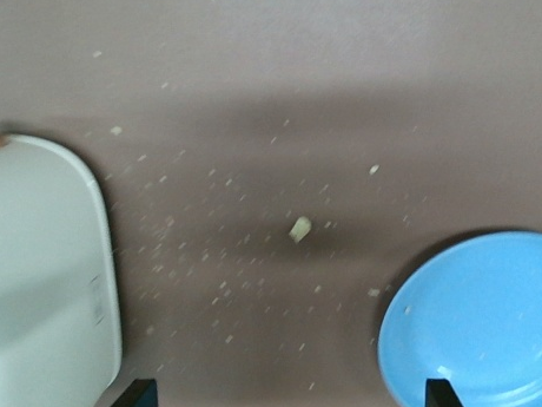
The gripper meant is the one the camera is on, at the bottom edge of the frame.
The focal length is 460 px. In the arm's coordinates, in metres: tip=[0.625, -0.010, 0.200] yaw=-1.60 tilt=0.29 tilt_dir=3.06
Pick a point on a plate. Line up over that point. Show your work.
Plate: at (508, 316)
Going straight down, the gripper lands at: (311, 196)
Error right in the picture ~ 0.166 m
Error up in the picture ~ -0.110 m
Picture right, in the arm's axes = (cos(yaw), sin(yaw)) = (cos(-1.60), sin(-1.60)) = (-0.029, -1.000)
Picture up, in the arm's axes = (-sin(yaw), cos(yaw)) = (1.000, -0.029)
Move = error right * picture right + error up * picture up = 0.166 * (-0.029, -1.000) + (-0.110) * (1.000, -0.029) = (-0.115, -0.163) m
Target = tip + move = (0.625, -0.010) + (-0.115, -0.163) = (0.510, -0.173) m
Length of the move = sqrt((-0.115)**2 + (-0.163)**2) = 0.199 m
Lined up before the move (within 0.02 m)? 0.199 >= 0.02, so no
